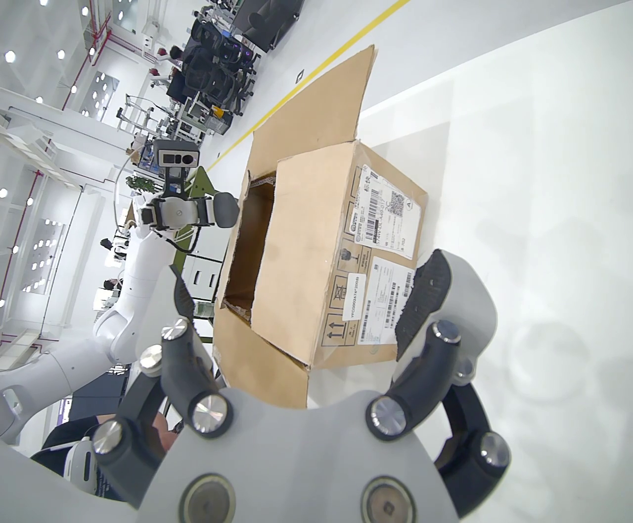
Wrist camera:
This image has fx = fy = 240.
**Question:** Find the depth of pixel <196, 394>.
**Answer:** approx. 62 millimetres

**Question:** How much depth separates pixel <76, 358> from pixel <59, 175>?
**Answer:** approx. 4409 millimetres

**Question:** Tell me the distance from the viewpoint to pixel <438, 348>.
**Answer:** approx. 69 millimetres

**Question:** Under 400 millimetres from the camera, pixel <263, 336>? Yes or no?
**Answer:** yes

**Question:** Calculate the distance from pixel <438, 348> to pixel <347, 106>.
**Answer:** approx. 260 millimetres

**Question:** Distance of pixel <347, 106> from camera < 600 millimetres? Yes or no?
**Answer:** yes

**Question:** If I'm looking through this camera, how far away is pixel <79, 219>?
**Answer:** approx. 5080 millimetres

